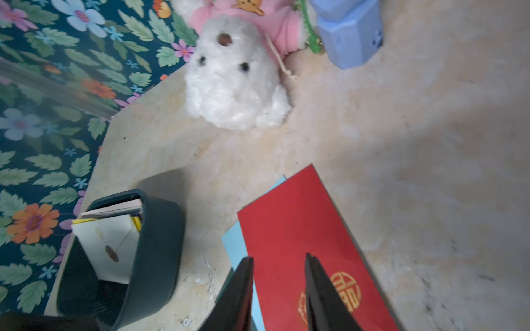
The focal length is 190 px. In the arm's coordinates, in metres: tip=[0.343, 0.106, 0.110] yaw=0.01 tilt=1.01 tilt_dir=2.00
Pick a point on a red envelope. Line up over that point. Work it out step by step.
Red envelope: at (291, 223)
Going straight down, the gripper lands at: (329, 260)
Gap right in the image ≈ -0.037 m
Gap up in the image ≈ 0.032 m
Image right, in the arm's axes = (cos(yaw), sin(yaw)) = (cos(0.01), sin(0.01)) = (1.000, 0.010)
Image up, in the arm's axes = (-sin(yaw), cos(yaw)) = (-0.010, 1.000)
Move = gap right * image right + gap up * image up = -0.037 * (1.000, 0.010) + 0.032 * (-0.010, 1.000) = (-0.037, 0.032) m
Goal = tip + move = (0.343, 0.106) + (-0.037, 0.032) = (0.306, 0.138) m
Length of the move = sqrt((-0.037)^2 + 0.032^2) = 0.049 m
Lined up before moving (within 0.02 m)? 0.049 >= 0.02, so no
